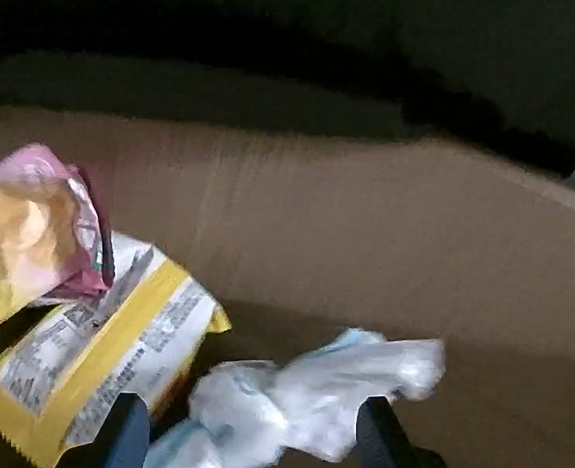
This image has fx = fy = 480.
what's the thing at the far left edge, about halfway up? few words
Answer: pink and yellow crumpled wrapper
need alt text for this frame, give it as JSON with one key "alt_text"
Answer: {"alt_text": "Wrist camera view of crumpled wrappers on a brown surface, with dark gripper tips at the bottom"}
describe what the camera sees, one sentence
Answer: A few crumpled plastic wrappers lie against a brown background, with two dark gripper tips poking in at the bottom edge.
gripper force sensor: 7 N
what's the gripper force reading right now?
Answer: The gripper force sensor reads 7 N.
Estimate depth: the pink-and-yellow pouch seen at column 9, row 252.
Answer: 16.1 cm
